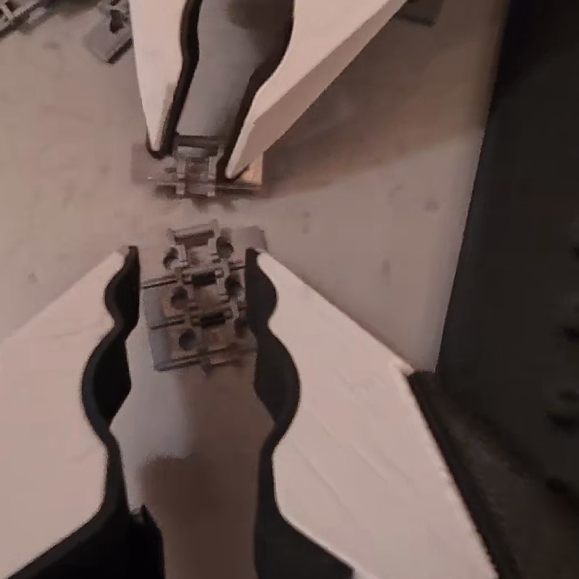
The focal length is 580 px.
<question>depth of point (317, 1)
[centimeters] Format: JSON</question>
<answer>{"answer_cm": 13.5}</answer>
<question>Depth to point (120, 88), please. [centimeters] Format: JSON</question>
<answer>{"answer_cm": 18.5}</answer>
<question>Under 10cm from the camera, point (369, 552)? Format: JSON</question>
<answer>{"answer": true}</answer>
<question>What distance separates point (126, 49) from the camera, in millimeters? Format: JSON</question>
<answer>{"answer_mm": 189}</answer>
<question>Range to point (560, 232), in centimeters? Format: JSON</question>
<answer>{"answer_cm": 16.2}</answer>
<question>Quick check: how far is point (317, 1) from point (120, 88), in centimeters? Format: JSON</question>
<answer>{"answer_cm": 7.9}</answer>
